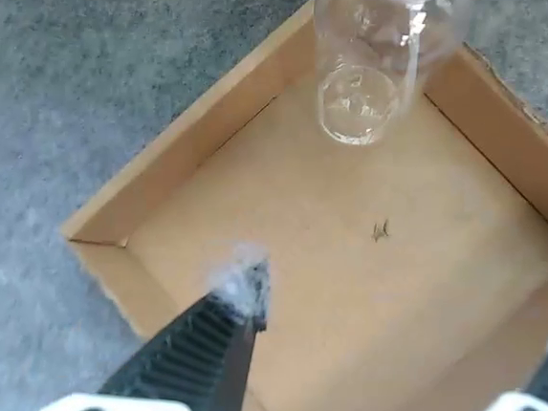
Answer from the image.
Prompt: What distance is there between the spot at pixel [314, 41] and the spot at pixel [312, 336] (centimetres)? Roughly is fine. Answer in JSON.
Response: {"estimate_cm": 12}

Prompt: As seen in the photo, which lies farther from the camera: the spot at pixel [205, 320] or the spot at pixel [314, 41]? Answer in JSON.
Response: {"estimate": "spot at pixel [314, 41]"}

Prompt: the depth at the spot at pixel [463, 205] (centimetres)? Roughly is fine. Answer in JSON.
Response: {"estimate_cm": 18}

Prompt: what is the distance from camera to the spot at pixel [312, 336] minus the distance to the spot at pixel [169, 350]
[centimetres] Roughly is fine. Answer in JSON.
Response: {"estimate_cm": 10}

